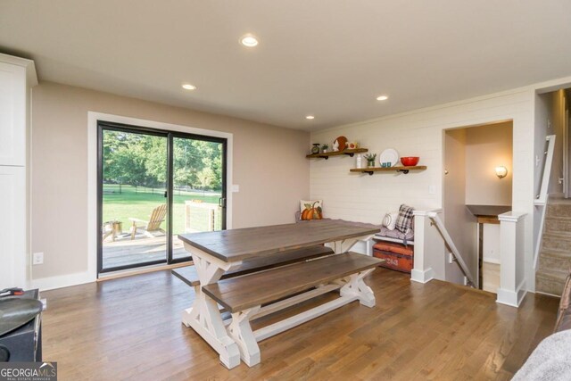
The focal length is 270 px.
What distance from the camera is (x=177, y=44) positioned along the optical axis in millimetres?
2270

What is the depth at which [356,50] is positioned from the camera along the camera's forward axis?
2332 mm

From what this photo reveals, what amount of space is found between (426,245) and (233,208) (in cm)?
294

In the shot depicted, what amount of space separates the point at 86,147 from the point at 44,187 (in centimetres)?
62

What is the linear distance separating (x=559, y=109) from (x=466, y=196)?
1.92 m

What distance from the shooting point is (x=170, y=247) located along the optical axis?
4023 millimetres

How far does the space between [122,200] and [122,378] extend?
2.50 meters

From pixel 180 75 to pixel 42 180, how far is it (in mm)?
1954

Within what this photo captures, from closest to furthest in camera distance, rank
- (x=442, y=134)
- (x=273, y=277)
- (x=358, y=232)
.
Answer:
(x=273, y=277)
(x=358, y=232)
(x=442, y=134)

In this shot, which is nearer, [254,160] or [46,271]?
[46,271]

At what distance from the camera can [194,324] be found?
7.41ft

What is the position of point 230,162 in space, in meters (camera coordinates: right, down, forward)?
(-0.92, -0.46, 4.59)

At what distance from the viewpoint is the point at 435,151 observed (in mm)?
3947

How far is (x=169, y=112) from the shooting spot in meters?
3.94

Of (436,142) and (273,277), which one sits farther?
(436,142)

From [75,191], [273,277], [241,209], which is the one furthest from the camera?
[241,209]

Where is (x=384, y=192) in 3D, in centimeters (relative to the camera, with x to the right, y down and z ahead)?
(165, 3, 458)

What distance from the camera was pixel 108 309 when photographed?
2656 millimetres

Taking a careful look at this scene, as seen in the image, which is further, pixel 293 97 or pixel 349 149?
pixel 349 149

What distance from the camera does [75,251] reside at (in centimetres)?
327

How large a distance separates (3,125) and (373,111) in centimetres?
421

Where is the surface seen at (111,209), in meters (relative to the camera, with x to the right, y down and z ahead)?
(-2.28, 0.25, 3.61)

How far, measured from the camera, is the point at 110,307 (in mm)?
2695
